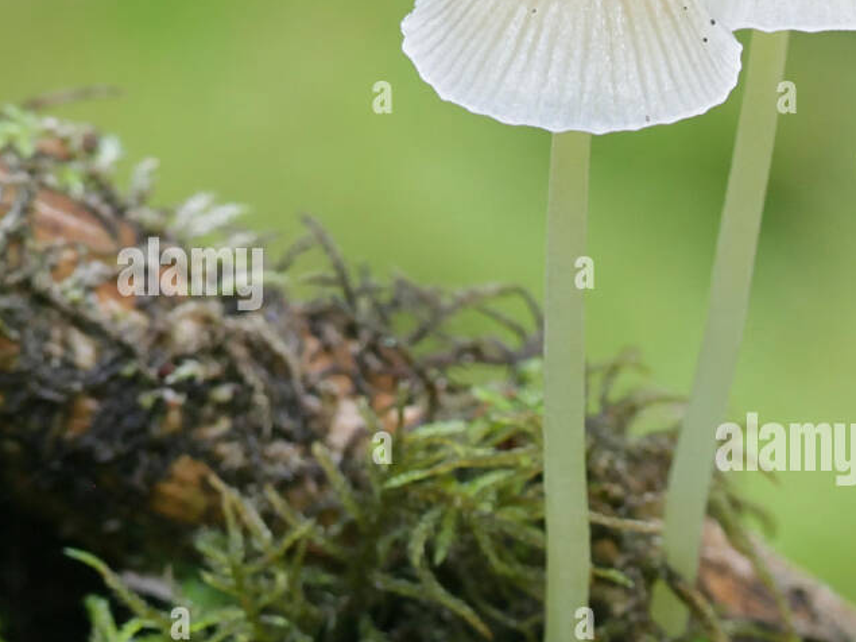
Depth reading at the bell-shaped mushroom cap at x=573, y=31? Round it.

about 15 centimeters

